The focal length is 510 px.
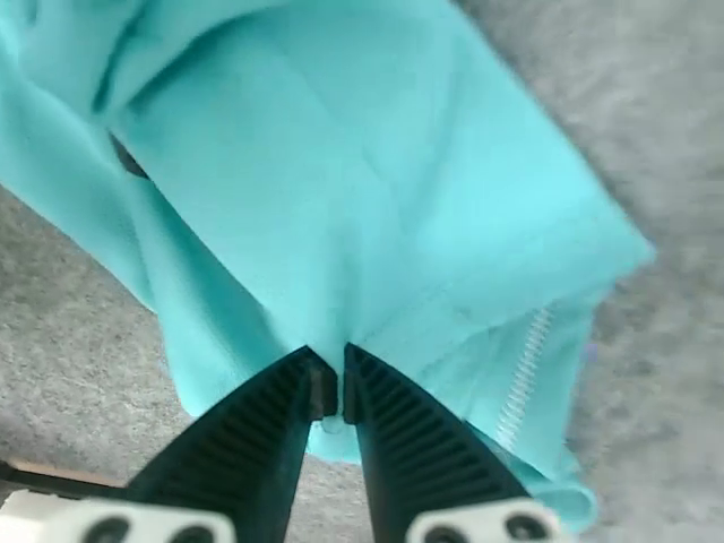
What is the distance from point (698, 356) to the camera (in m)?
0.172

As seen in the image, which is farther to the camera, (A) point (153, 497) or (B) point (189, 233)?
(B) point (189, 233)

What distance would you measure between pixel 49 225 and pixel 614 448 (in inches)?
8.60

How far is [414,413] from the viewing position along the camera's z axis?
0.103 m

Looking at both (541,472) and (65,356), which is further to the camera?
(65,356)

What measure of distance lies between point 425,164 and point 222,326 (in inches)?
2.89

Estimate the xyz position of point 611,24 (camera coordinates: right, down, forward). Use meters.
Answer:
(0.056, -0.058, 0.120)

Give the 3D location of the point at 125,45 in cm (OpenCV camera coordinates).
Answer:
(-5.6, -5.1, 11.6)

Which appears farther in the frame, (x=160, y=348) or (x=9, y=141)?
(x=160, y=348)

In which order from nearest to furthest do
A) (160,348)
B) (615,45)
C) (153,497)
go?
(153,497), (615,45), (160,348)

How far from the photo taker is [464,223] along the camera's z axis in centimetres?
14.4

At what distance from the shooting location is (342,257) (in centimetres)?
14.4

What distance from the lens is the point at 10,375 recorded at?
8.16 inches

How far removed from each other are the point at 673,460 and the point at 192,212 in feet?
0.652

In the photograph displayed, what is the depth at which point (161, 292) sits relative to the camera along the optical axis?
0.482 feet

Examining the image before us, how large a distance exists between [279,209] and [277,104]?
0.027m

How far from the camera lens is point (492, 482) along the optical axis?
0.084 meters

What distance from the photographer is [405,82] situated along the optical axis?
5.00 inches

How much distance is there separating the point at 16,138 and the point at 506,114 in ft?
0.426

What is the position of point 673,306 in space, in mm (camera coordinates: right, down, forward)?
(95, 11, 162)

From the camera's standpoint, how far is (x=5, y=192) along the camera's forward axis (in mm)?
162

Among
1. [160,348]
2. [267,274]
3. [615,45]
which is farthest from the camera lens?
[160,348]

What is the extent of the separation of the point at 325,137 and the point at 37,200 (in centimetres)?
8.3
